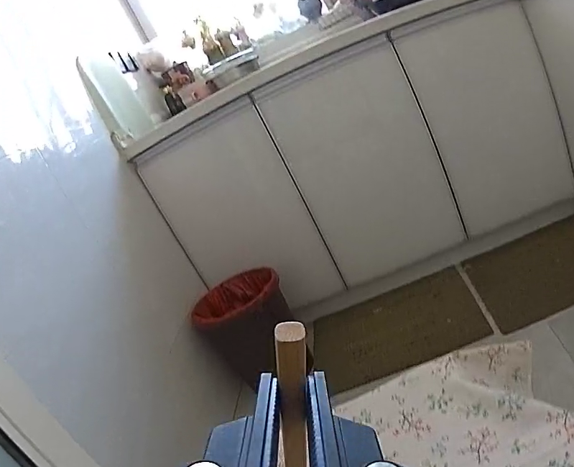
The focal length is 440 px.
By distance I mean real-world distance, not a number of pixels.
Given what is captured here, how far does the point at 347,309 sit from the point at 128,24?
4.645 ft

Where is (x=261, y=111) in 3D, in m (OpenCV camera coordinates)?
(-0.067, -0.325, 1.152)

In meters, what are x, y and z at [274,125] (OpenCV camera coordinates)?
(-0.035, -0.289, 1.163)

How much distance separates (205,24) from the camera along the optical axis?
161.9 cm

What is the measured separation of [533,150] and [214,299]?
1.023 meters

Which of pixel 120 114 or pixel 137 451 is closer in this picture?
pixel 137 451

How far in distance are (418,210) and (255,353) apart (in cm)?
60.4

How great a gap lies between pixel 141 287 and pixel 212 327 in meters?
0.202

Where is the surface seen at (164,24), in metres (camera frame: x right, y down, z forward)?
(-0.515, -0.891, 1.682)

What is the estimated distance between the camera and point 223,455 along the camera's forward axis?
83 millimetres

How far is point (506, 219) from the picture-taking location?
1.222 m

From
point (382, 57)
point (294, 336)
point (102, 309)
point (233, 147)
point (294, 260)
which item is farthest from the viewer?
point (294, 260)

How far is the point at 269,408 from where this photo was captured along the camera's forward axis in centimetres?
9.9

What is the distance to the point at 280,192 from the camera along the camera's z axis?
1.236 meters

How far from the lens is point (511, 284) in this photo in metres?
1.100

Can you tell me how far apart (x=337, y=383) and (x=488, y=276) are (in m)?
0.532

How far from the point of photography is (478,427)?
0.496 m

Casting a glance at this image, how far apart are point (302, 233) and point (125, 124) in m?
0.612

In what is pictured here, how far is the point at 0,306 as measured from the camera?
0.610m

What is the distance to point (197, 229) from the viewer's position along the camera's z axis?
4.255 feet

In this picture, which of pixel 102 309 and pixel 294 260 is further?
pixel 294 260

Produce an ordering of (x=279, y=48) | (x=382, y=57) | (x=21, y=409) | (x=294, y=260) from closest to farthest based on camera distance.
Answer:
(x=21, y=409), (x=382, y=57), (x=294, y=260), (x=279, y=48)

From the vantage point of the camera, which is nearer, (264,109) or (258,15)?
(264,109)
